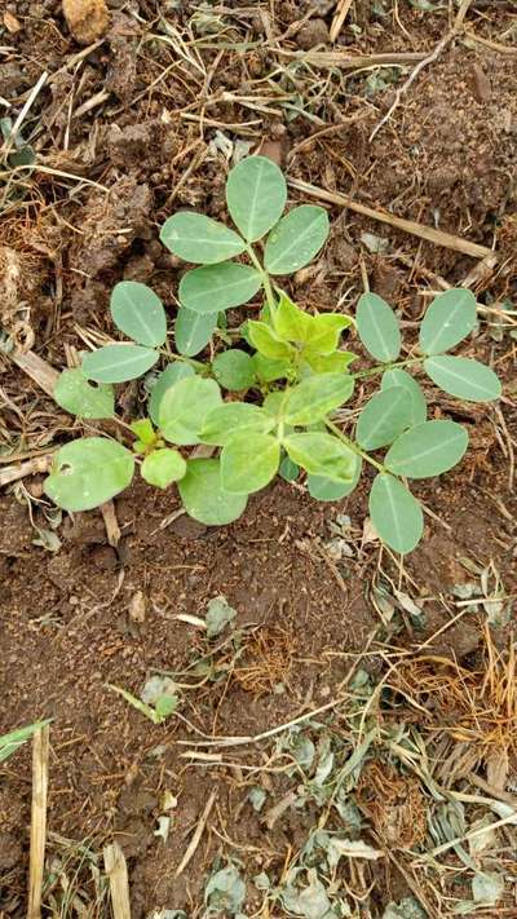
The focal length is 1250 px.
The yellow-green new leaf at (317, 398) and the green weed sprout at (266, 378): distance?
Roughly 2.4 inches.
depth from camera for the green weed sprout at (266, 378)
Maybe 21.6 inches.
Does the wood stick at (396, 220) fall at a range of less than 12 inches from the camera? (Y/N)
N
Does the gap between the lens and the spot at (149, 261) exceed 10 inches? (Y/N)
Y
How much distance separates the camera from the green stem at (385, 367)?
Estimated at 21.5 inches.
